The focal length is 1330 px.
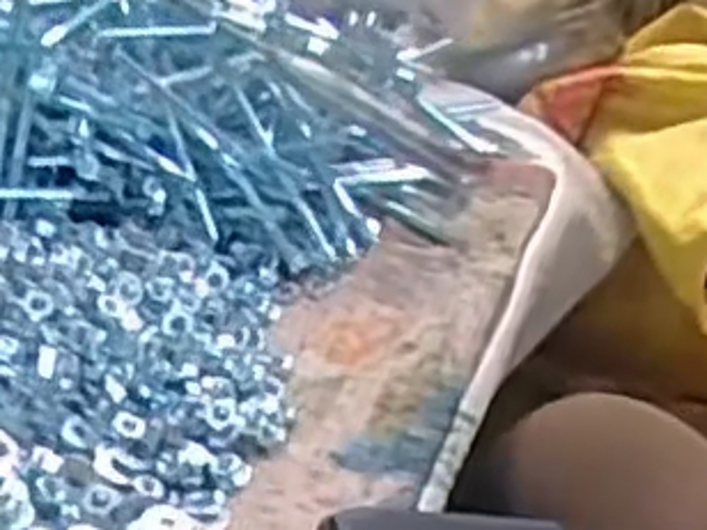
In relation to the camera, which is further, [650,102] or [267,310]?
[650,102]

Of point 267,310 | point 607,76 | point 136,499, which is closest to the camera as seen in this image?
point 136,499

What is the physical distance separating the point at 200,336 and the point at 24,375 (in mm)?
87

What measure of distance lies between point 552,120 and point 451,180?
0.356ft

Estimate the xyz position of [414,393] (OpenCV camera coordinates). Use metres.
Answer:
(0.027, 0.057, 0.594)

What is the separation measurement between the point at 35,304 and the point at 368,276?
0.561 feet

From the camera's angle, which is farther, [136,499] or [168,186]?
[168,186]

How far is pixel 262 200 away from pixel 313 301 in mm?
66

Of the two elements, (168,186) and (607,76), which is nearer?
(168,186)

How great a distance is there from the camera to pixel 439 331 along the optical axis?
2.041 feet

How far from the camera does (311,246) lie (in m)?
0.691

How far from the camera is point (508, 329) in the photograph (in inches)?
26.04

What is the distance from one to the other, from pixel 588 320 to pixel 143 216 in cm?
32.8

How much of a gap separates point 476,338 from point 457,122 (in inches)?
7.88

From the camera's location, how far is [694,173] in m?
0.763

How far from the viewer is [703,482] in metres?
0.659

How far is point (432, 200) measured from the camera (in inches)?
28.51

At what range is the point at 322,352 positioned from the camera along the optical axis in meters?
0.633

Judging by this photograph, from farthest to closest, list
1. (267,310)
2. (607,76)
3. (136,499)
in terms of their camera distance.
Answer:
1. (607,76)
2. (267,310)
3. (136,499)

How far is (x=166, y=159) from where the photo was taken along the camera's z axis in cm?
69.4

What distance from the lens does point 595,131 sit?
82.7 centimetres

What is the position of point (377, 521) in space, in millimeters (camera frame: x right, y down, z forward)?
(7, 74, 381)

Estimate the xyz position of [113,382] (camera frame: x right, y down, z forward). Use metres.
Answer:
(-0.103, 0.051, 0.575)
